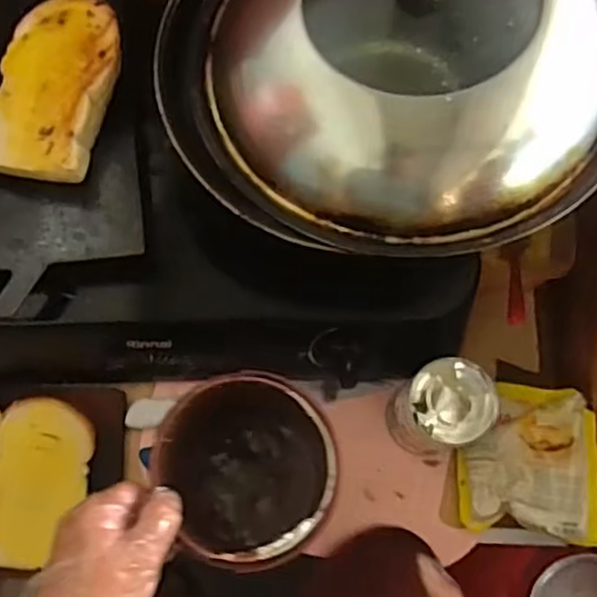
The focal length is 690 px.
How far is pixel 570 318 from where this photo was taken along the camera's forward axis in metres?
0.689

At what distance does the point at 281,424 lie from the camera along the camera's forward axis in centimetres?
57.9

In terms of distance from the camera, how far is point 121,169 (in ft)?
1.904

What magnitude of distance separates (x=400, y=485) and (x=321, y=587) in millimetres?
131

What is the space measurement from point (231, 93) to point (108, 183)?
0.435 ft

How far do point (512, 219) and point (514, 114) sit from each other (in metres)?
0.094

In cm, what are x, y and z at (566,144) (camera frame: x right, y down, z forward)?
(18.7, -10.7, 51.3)

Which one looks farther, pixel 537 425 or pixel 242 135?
pixel 537 425

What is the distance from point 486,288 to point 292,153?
270 millimetres

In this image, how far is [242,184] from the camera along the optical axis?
19.86 inches

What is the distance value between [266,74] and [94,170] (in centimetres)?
16.7

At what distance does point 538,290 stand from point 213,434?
374 mm

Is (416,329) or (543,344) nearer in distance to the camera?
(416,329)

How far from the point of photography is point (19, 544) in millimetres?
595

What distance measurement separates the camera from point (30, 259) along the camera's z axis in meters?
0.547

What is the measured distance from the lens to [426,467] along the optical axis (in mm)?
670

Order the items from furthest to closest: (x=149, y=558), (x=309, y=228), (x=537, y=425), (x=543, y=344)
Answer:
(x=543, y=344) → (x=537, y=425) → (x=309, y=228) → (x=149, y=558)

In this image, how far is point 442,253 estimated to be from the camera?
0.493 meters

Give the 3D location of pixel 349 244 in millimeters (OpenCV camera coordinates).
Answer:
(35, -38, 501)

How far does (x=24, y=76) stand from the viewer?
0.559 m

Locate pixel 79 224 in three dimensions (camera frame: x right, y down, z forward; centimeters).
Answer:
(-17.9, -6.0, 55.8)

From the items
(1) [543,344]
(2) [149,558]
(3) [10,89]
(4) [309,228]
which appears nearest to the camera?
(2) [149,558]

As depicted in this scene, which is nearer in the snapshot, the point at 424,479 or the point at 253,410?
the point at 253,410
